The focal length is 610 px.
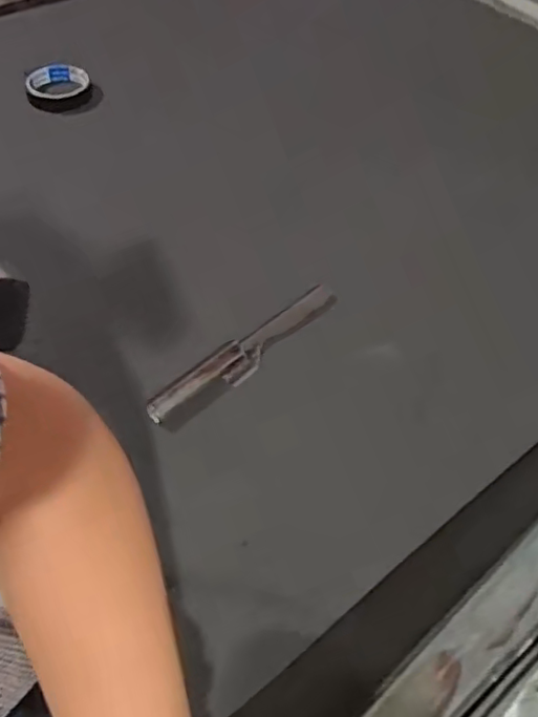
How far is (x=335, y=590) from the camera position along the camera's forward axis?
0.459 metres

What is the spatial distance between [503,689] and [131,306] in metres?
0.440

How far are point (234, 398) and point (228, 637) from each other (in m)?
0.197

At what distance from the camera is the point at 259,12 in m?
1.247

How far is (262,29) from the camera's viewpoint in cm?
126.2

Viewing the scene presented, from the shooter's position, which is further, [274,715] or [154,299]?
[154,299]

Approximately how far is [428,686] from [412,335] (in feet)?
1.051

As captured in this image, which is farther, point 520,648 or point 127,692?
point 520,648

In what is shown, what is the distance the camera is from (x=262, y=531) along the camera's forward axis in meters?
0.483

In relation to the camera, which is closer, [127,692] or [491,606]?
[127,692]

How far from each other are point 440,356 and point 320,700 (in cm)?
33.0

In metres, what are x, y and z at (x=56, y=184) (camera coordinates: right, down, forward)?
(-0.400, -0.326, 1.127)

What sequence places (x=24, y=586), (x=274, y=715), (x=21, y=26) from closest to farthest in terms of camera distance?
(x=24, y=586) → (x=274, y=715) → (x=21, y=26)

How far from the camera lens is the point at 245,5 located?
124.7 centimetres

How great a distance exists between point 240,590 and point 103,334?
9.82 inches

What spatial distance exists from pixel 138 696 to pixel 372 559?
24.9 cm

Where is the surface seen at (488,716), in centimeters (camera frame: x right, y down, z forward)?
(16.4, 27.0, 47.2)

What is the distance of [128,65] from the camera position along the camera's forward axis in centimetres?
106.3

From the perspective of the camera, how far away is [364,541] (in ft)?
1.588

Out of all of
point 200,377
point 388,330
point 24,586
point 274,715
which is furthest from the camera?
point 388,330

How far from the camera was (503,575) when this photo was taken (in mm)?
460

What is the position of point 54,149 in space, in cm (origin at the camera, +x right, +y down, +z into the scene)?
(-38.2, -37.0, 106.4)

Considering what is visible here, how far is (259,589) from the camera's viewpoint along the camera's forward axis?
1.504 feet
